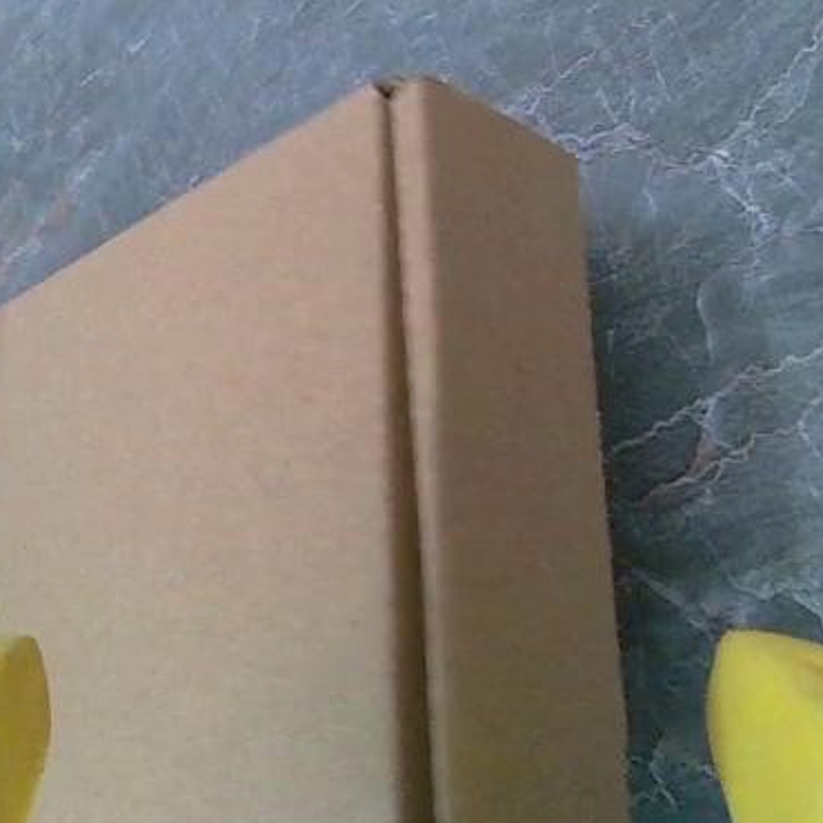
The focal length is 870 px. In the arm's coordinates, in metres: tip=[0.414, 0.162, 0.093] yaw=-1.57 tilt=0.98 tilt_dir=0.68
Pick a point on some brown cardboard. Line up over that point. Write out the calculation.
Brown cardboard: at (272, 474)
Where the gripper would land: (453, 663)
Error right in the picture ~ -0.032 m
Error up in the picture ~ 0.024 m
Picture right, in the arm's axes = (cos(yaw), sin(yaw)) = (cos(-1.57), sin(-1.57)) = (0.001, -1.000)
Picture up, in the arm's axes = (-sin(yaw), cos(yaw)) = (1.000, 0.001)
Move = error right * picture right + error up * picture up = -0.032 * (0.001, -1.000) + 0.024 * (1.000, 0.001) = (0.024, 0.032) m
Goal = tip + move = (0.414, 0.162) + (0.024, 0.032) = (0.438, 0.194) m
Distance to move = sqrt(0.024**2 + 0.032**2) = 0.040 m
Already lined up (within 0.02 m)? 0.040 >= 0.02, so no
